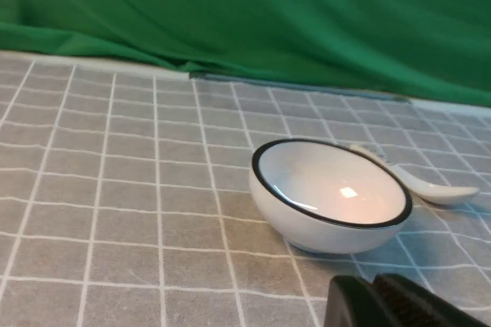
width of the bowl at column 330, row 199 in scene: 108mm
